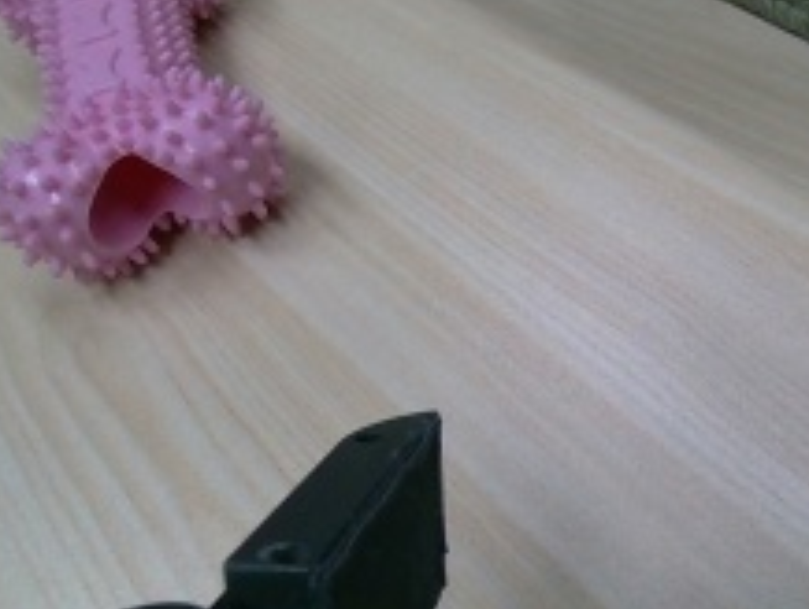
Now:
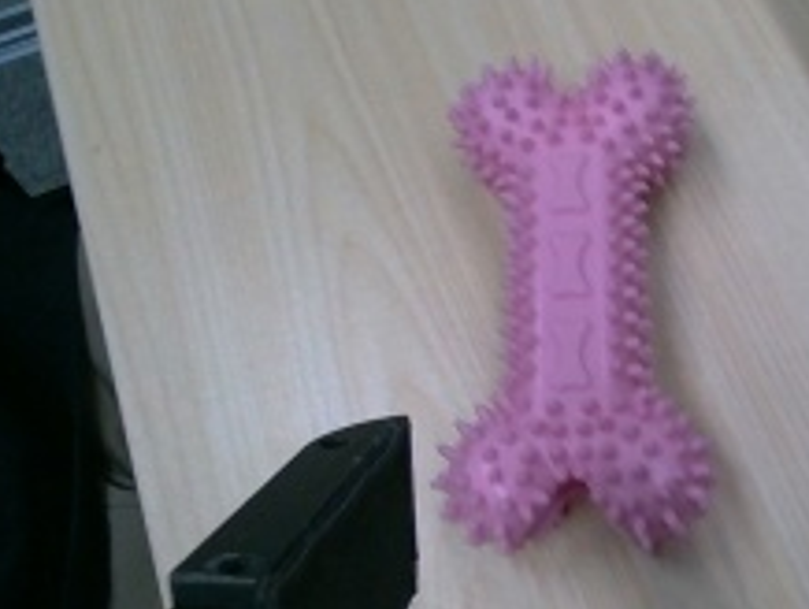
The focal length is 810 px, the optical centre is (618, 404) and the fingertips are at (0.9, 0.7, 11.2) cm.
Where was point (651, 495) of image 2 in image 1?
[212, 153]
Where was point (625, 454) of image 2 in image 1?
[171, 124]
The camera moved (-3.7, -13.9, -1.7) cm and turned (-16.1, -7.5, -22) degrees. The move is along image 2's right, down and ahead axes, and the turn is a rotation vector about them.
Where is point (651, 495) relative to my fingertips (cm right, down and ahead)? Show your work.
Match in image 1: (212, 153)
Lens distortion: small
Corrected for the turn = (212, 153) rotated by (16.1, 7.5, 22) degrees = (461, -240)
Shift in y = -240 - 495 = -735 px
Pixels from centre = -240 - 404 = -644 px
Depth = (focal length * move down - pixels from centre * move ahead) / shift = (810 * (-13.9) - (-644) * (-1.7)) / (-735) = (-11259 - 1094.8) / (-735) = -12353.8 / (-735) = 16.8 cm
Right of the camera = (x - centre x) * depth / focal length = (651 - 618) * 16.8 / 810 = 0.7 cm
Down from the camera = (y - centre y) * depth / focal length = (495 - 404) * 16.8 / 810 = 1.9 cm
From the fingertips = (right, down, depth) - fingertips = (0.7, 1.9, 16.8) - (0.9, 0.7, 11.2) = (-0.2, 1.2, 5.6) cm
Would closing now pinch that exact spot? no
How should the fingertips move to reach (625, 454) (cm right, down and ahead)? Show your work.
Match in image 1: (171, 124)
Lens distortion: small
Corrected for the turn = (171, 124) rotated by (16.1, 7.5, 22) degrees = (429, -292)
Shift in y = -292 - 454 = -746 px
Pixels from centre = -292 - 404 = -696 px
Depth = (focal length * move down - pixels from centre * move ahead) / shift = (810 * (-13.9) - (-696) * (-1.7)) / (-746) = (-11259 - 1183.2) / (-746) = -12442.2 / (-746) = 16.7 cm
Right of the camera = (x - centre x) * depth / focal length = (625 - 618) * 16.7 / 810 = 0.1 cm
Down from the camera = (y - centre y) * depth / focal length = (454 - 404) * 16.7 / 810 = 1.0 cm
From the fingertips = (right, down, depth) - fingertips = (0.1, 1.0, 16.7) - (0.9, 0.7, 11.2) = (-0.8, 0.3, 5.5) cm
Would closing now pinch that exact spot? no
